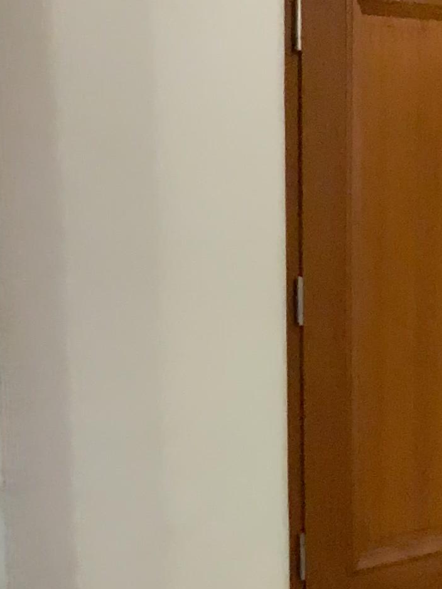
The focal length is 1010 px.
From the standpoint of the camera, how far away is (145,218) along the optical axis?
8.78ft

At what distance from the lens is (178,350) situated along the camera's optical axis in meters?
2.75

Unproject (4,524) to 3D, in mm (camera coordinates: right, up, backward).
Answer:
(-533, -566, -2460)

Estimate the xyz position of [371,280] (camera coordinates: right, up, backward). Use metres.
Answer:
(0.51, 0.05, -3.46)

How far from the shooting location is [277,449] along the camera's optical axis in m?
2.93

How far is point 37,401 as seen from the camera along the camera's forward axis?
2.56 m

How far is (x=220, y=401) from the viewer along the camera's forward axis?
282 centimetres

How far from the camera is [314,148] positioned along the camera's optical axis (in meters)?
3.31

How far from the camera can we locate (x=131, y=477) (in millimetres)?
2707

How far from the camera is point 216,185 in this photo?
2.77 metres

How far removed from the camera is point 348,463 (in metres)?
3.46
